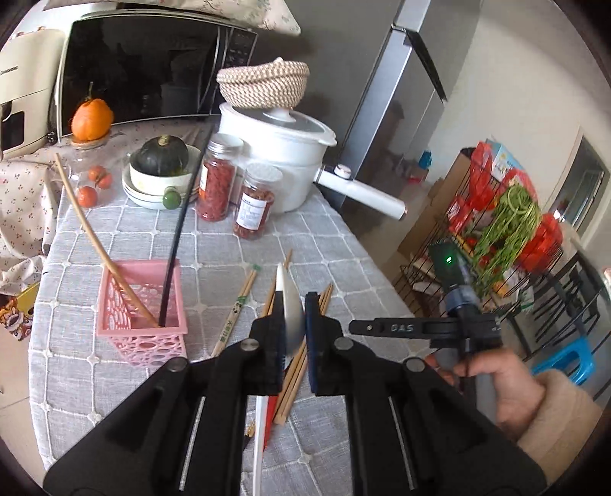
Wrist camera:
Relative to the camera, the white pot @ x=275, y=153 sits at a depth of 367 millimeters.
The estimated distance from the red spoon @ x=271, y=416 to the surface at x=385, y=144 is 678 millimeters.
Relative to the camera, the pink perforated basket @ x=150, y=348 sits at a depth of 163 millimeters.
